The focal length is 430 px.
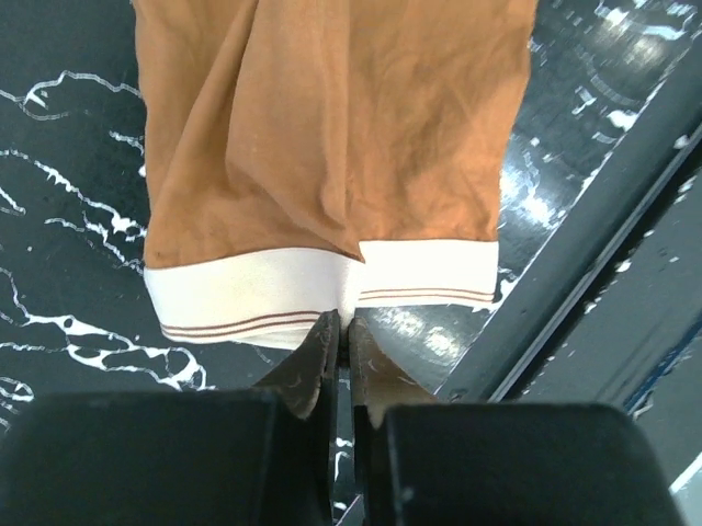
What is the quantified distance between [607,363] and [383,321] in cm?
13.2

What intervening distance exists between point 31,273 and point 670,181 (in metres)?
0.343

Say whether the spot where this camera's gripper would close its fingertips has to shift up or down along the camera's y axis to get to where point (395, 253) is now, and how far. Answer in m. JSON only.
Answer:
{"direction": "up", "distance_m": 0.026}

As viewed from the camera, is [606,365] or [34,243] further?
[606,365]

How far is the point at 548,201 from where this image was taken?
0.220m

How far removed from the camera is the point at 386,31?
18.3 cm

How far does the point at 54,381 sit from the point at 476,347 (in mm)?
242

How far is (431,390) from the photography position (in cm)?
8.1

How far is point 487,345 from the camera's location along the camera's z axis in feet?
0.796

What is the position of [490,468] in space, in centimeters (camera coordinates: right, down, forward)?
(1.2, 1.7, 3.6)

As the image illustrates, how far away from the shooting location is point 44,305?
230 mm

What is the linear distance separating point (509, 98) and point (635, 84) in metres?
0.070

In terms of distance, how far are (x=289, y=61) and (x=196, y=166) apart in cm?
5.6

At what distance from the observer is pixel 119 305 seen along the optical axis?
9.08 inches

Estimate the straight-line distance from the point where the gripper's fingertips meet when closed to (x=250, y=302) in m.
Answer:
0.054

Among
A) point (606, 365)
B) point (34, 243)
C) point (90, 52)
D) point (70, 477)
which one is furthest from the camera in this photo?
point (606, 365)

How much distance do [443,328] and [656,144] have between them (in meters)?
0.146

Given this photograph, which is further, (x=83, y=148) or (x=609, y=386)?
(x=609, y=386)

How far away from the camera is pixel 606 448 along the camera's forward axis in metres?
0.032

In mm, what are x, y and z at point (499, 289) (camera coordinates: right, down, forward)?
(80, 12, 231)

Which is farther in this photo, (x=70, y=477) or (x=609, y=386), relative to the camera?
(x=609, y=386)

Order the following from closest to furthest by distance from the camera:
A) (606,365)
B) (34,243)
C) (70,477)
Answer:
(70,477), (34,243), (606,365)

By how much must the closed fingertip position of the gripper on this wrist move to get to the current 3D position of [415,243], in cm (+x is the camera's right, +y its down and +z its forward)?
(3.3, -3.1, 6.2)

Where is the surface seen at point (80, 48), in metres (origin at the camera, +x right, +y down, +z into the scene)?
(-0.126, -0.101, 0.196)

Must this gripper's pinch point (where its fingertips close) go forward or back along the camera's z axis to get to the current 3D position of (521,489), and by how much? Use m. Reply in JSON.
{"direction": "back", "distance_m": 0.117}

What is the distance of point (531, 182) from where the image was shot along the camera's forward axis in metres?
0.217

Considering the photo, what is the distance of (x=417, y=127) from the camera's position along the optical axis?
0.642ft
